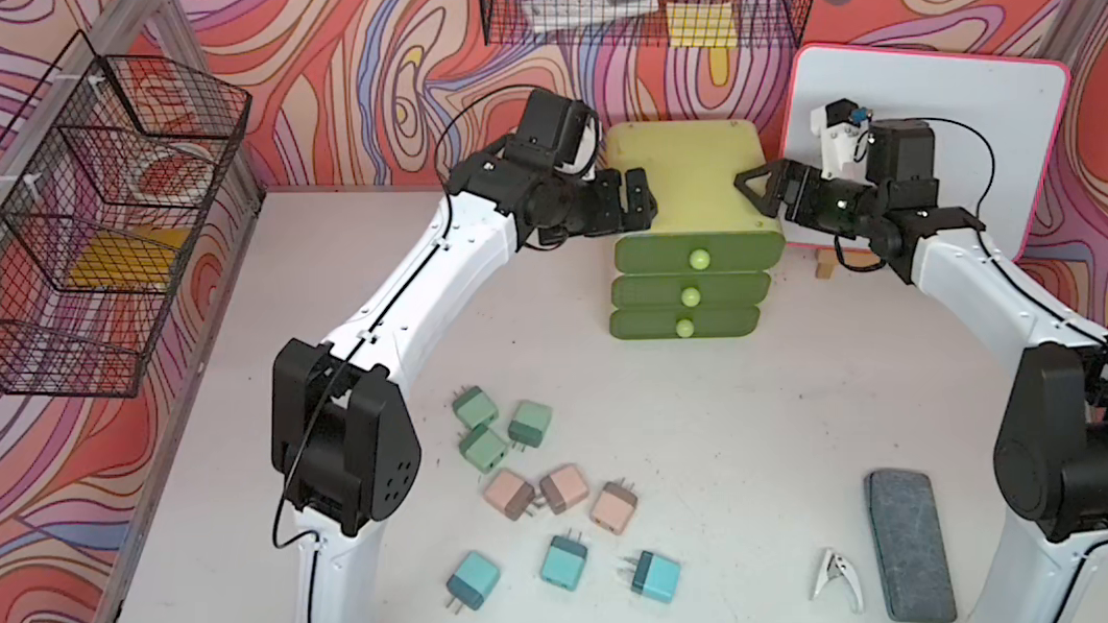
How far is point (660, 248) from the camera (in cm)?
88.6
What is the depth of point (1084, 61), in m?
1.02
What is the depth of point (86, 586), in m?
0.86
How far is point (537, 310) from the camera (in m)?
1.08
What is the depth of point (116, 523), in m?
0.93
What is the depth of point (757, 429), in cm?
96.6
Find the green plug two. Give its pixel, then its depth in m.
(530, 418), 0.955 m
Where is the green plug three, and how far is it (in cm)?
(481, 446), 92.3 cm
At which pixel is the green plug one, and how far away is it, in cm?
(474, 406), 96.1 cm
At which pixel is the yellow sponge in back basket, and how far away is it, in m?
(693, 17), 0.920 m
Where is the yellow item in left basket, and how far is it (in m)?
(125, 258), 0.729 m
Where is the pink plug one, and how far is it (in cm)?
(506, 489), 90.1 cm
